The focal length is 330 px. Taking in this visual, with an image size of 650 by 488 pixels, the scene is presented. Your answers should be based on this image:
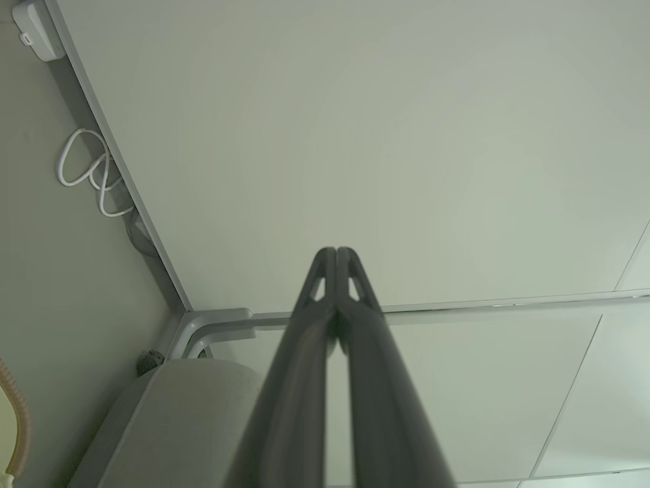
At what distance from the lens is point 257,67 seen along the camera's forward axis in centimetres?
58.1

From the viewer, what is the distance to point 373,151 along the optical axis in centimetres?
65.9

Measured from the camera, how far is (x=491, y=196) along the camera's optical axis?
0.701m

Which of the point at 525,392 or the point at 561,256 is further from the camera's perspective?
the point at 525,392

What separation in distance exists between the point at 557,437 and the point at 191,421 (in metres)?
1.383

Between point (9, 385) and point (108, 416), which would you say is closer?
point (9, 385)

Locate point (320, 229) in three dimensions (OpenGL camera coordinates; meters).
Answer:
(-0.009, 0.034, -0.772)

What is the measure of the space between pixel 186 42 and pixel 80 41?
188mm

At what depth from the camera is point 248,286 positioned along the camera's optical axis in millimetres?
886

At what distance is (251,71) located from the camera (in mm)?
586

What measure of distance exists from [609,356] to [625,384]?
200 mm

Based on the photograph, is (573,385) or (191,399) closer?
(191,399)

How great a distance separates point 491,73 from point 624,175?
38.7 centimetres

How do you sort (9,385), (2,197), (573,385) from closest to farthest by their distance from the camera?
(9,385), (2,197), (573,385)

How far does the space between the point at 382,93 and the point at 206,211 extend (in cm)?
45.7

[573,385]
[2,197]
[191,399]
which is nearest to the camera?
[2,197]

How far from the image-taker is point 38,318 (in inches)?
22.49

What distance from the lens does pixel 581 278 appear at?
81.6cm

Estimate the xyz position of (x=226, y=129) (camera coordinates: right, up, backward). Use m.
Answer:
(-0.191, 0.224, -0.648)

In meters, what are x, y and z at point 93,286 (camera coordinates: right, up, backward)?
(-0.475, -0.087, -0.698)

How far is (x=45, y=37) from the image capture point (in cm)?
56.9

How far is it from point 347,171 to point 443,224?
0.259 meters

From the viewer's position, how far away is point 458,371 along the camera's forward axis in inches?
40.63
